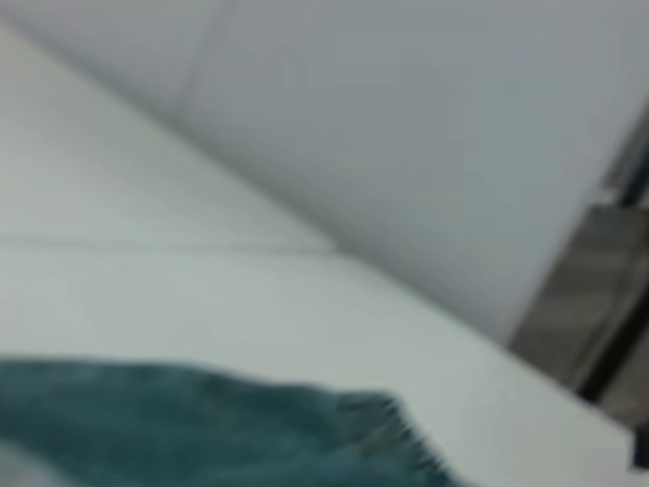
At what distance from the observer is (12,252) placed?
661mm

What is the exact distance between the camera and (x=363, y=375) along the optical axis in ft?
2.47

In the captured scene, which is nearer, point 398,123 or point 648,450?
point 648,450

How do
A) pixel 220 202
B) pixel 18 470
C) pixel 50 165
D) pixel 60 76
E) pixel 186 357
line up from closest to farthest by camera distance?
pixel 18 470 < pixel 186 357 < pixel 50 165 < pixel 220 202 < pixel 60 76

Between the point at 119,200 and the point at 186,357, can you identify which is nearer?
the point at 186,357

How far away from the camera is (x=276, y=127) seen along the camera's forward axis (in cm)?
111.8

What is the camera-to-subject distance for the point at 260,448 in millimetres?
515

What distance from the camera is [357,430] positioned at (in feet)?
1.96

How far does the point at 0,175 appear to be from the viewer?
77.8 centimetres

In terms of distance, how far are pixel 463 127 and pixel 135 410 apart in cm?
58.4

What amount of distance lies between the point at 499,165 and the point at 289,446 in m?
0.55

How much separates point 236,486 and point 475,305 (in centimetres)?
58.3

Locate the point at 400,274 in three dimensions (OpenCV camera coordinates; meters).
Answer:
(0.066, 0.027, 1.065)

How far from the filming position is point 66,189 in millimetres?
816

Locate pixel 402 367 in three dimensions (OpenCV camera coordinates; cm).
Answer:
(5.1, 8.2, 80.9)

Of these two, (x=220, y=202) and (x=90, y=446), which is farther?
(x=220, y=202)

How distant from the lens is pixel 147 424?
492 mm

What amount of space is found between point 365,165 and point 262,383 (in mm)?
498

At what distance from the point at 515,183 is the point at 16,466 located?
0.68m

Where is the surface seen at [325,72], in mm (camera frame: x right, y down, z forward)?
(1, -155, 1098)

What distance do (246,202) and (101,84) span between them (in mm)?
267

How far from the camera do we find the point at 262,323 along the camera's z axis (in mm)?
753

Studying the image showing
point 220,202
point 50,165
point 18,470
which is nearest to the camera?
point 18,470
